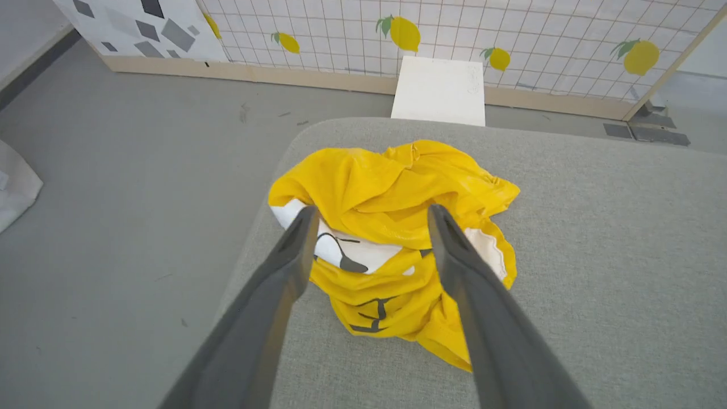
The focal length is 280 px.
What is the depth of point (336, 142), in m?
0.356
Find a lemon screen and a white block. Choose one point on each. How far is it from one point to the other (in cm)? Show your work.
Lemon screen: pixel (511, 40), depth ~ 68.4 cm
White block: pixel (439, 91), depth ~ 70.5 cm
Gap in the image plane ~ 21.8 cm
Depth gap = 70.5 - 68.4 = 2.1 cm
Distance = sqrt(gap in the image plane**2 + depth gap**2) = sqrt(21.8**2 + 2.1**2) = 21.9 cm
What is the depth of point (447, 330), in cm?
19.7
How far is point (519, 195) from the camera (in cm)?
28.6
